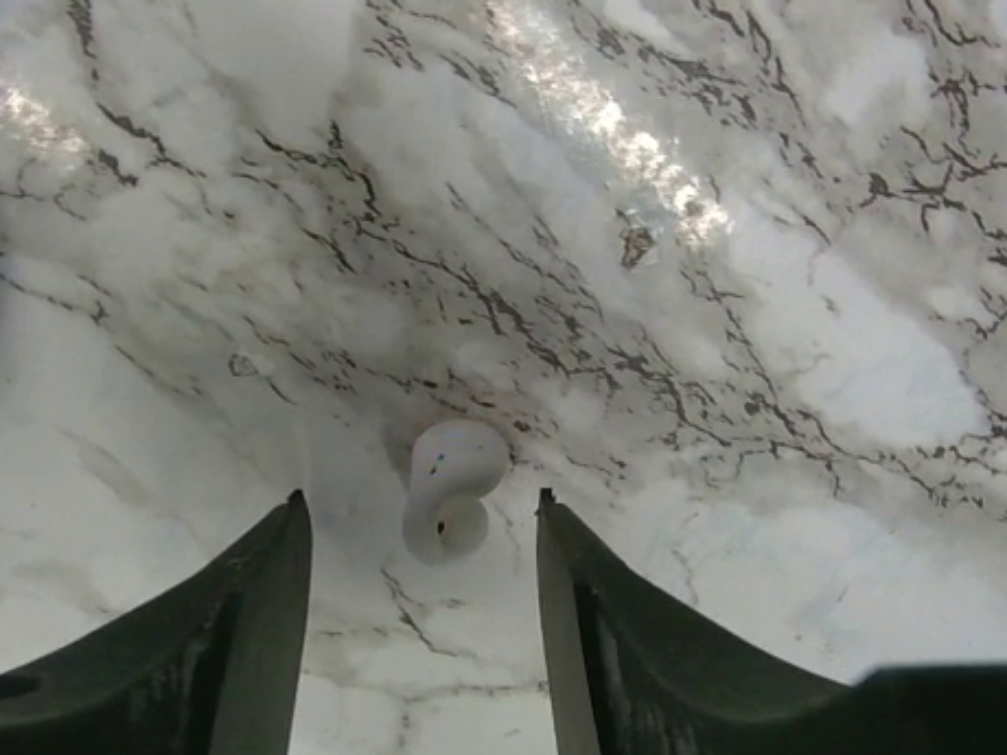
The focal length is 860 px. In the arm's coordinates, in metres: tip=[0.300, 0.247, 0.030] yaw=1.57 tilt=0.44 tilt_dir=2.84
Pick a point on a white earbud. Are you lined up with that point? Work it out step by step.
White earbud: pixel (458, 456)
Going straight down, the gripper lands at: (414, 485)
Error right in the image ~ 0.009 m
Error up in the image ~ 0.005 m
Image right, in the arm's axes = (cos(yaw), sin(yaw)) = (cos(1.57), sin(1.57)) = (0.001, 1.000)
Image up, in the arm's axes = (-sin(yaw), cos(yaw)) = (-1.000, 0.001)
Move = error right * image right + error up * image up = 0.009 * (0.001, 1.000) + 0.005 * (-1.000, 0.001) = (-0.005, 0.009) m
New position = tip + move = (0.300, 0.247) + (-0.005, 0.009) = (0.295, 0.256) m
Length of the move = sqrt((-0.005)**2 + 0.009**2) = 0.010 m
Lined up (within 0.02 m)? 0.010 < 0.02, so yes
